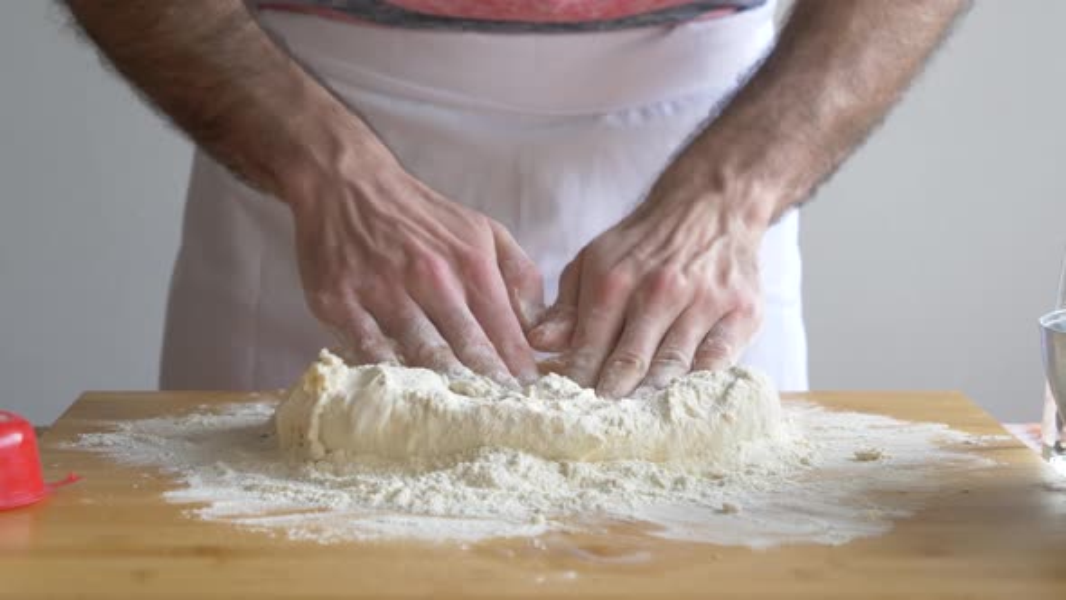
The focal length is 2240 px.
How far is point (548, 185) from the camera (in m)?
1.699
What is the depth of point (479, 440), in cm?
130.9
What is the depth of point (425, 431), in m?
1.314
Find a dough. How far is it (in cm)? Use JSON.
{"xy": [517, 416], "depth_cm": 130.6}
